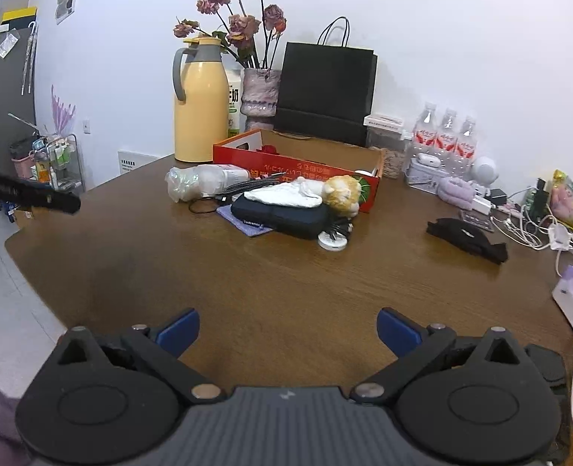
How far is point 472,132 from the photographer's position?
23.79 inches

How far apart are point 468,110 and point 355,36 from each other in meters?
0.376

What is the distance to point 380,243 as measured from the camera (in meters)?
0.401

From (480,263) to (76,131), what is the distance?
2.088 metres

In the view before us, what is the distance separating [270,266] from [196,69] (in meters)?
0.492

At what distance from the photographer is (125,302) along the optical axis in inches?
10.14

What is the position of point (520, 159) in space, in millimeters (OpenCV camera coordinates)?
(668, -218, 568)

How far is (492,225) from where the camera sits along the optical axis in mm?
515

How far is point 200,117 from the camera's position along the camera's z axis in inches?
22.88

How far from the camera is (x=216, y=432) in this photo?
0.041 metres

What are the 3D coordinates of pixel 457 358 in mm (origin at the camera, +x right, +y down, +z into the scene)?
(55, 40, 71)

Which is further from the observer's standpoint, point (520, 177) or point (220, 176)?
point (520, 177)

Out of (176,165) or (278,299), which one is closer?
(278,299)

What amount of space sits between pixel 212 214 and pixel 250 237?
0.289ft

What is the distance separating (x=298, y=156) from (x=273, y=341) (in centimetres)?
54.9

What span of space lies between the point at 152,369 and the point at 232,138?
58.6 centimetres

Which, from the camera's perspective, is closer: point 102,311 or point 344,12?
point 102,311

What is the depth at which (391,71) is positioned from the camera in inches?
25.29

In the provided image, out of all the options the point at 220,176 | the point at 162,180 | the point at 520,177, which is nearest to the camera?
the point at 220,176

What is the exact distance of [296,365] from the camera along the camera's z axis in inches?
8.71

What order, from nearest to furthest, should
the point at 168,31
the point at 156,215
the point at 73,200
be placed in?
the point at 73,200 → the point at 156,215 → the point at 168,31

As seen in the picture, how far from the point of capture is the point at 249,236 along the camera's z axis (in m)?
0.384

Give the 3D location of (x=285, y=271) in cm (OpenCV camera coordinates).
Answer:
(-0.1, 4.5, 32.9)
